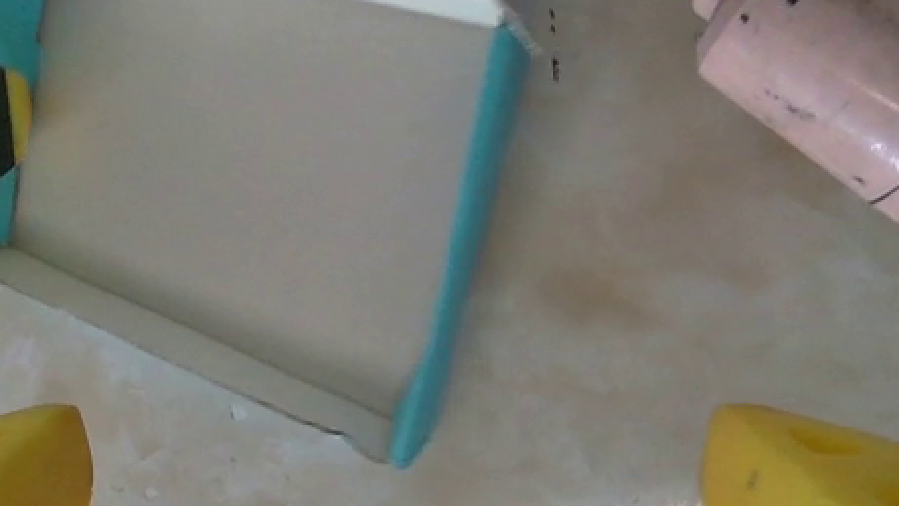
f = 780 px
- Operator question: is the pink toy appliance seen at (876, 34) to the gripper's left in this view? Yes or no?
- No
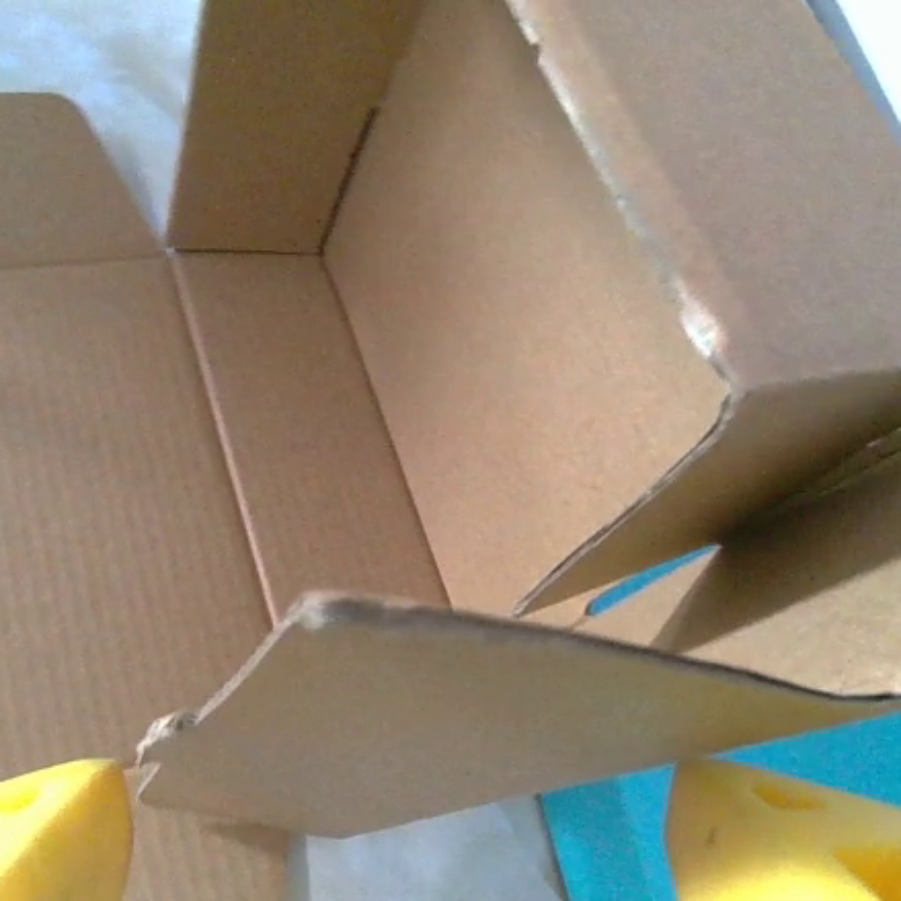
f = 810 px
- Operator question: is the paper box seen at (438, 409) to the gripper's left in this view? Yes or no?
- No
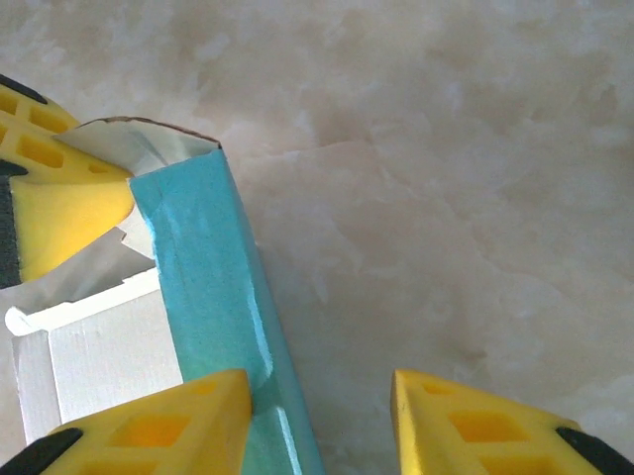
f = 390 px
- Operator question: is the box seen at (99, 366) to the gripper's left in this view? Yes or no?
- Yes
